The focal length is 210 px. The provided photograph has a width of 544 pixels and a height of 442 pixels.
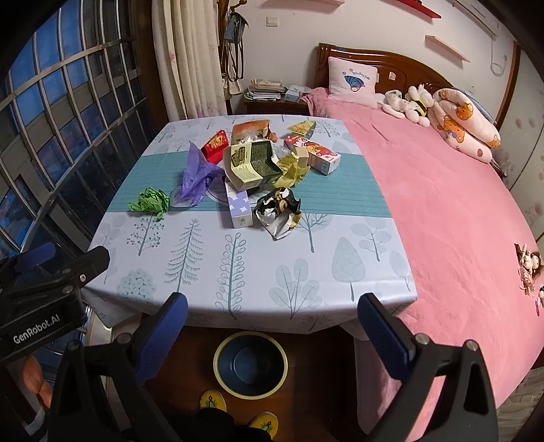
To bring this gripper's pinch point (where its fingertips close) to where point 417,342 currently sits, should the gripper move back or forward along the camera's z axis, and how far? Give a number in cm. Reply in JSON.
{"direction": "back", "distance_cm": 6.6}

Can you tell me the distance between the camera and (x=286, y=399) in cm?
65.9

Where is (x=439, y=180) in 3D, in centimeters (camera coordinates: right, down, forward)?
(79.0, -25.7, 72.6)

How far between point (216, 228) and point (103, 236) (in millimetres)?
272

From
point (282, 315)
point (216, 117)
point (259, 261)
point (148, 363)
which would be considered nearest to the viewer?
point (148, 363)

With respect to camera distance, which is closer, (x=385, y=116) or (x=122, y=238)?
(x=122, y=238)

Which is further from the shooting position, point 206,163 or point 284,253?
point 206,163

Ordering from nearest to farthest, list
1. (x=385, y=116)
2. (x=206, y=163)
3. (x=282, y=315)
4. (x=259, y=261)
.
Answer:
1. (x=282, y=315)
2. (x=259, y=261)
3. (x=206, y=163)
4. (x=385, y=116)

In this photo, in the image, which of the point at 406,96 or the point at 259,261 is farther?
the point at 406,96

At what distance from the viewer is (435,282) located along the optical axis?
1.432ft

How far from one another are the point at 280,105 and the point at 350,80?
53.3 centimetres

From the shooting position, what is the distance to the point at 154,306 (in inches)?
11.21

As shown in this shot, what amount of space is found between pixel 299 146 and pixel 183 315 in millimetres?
444

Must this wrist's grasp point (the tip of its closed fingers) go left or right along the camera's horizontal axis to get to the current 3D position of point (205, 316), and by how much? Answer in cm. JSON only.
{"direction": "left", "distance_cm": 10.6}

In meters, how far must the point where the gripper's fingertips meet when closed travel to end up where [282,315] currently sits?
0.176

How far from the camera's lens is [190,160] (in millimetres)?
383

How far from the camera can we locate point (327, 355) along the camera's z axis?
76.7 centimetres

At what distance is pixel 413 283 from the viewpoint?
0.981 ft

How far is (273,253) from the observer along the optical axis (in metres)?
0.334

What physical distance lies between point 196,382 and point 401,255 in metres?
0.897

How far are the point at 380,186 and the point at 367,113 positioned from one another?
758 mm

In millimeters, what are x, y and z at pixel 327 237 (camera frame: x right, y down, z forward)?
(96, 4, 353)

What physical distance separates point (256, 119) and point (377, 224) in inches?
20.19

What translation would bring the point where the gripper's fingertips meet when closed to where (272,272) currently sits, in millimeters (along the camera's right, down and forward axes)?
(0, 21, 184)

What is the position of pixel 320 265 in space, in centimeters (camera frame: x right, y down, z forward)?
(7.5, 4.8, 32.1)

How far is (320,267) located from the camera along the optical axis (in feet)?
1.048

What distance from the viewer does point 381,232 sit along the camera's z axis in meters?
0.362
